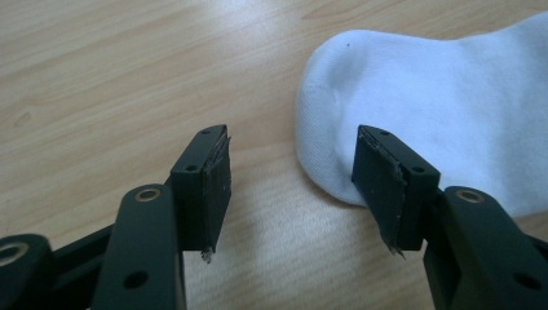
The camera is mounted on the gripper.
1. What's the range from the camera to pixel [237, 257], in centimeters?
10.0
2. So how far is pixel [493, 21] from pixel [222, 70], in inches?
5.4
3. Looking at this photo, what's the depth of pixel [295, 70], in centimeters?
13.7
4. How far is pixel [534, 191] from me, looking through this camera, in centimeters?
9.9
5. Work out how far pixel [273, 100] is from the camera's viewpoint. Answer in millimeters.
131
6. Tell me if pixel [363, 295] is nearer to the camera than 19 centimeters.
yes
